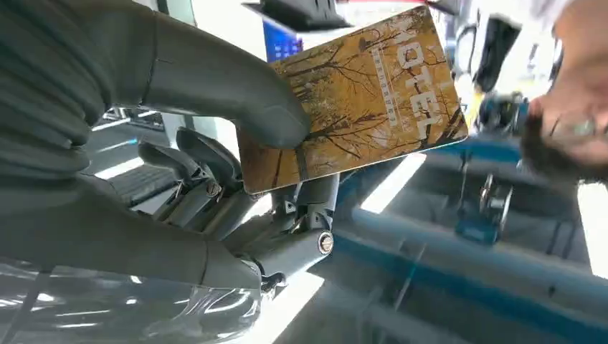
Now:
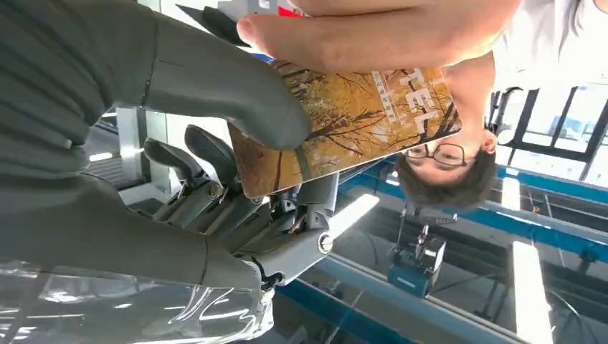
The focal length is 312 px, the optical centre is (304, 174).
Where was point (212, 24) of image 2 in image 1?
[281, 12]
